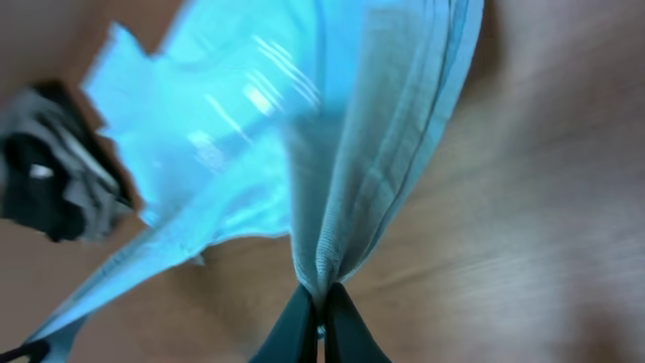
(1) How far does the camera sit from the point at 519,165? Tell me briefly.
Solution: It's 11 inches away.
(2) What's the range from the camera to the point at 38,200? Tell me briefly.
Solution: 25 inches or so.
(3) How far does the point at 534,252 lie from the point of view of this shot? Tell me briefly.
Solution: Around 12 inches.
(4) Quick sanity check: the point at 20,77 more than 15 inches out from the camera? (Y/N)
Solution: Y
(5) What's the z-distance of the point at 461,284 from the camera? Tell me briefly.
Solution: The depth is 14 inches.
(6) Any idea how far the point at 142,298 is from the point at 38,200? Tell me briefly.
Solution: Close to 13 inches.
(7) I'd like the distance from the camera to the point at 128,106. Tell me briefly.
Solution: 23 inches.
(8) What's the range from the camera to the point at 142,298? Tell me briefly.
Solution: About 33 inches from the camera.
